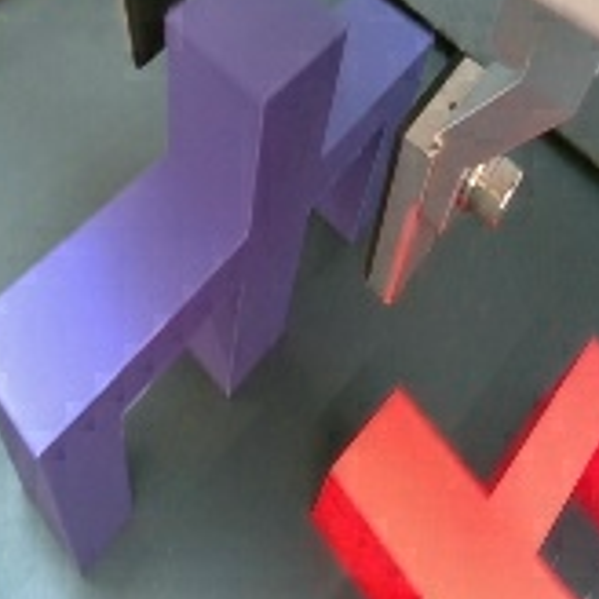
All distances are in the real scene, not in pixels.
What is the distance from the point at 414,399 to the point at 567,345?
0.07 metres

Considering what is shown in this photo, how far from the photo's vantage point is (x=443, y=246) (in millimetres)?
245

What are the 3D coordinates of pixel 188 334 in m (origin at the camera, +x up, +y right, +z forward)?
(-0.007, -0.028, 0.143)

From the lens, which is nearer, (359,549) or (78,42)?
(359,549)

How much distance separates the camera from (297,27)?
12.9 centimetres

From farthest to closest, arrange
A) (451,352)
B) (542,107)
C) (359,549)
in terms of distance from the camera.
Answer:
(451,352), (359,549), (542,107)

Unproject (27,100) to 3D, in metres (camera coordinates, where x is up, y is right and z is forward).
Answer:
(0.066, -0.121, 0.237)

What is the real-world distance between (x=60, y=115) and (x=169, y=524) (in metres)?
0.14

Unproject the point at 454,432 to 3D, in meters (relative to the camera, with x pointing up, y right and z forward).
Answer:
(-0.035, 0.054, 0.209)

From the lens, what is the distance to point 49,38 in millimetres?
257

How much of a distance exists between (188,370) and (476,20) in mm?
198

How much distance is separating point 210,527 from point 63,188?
0.12m

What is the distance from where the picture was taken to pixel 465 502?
166 millimetres

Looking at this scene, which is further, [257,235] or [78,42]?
[78,42]

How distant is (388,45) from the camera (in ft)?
0.61

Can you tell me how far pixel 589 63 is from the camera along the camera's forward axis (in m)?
0.09

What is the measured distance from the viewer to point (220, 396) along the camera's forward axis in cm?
19.7

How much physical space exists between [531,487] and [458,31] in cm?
18.7

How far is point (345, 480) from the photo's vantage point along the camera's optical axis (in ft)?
0.53

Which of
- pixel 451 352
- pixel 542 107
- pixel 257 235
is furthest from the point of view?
pixel 451 352

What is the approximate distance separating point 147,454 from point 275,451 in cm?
4.2

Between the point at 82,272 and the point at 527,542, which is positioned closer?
the point at 82,272

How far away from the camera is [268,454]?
7.55 inches
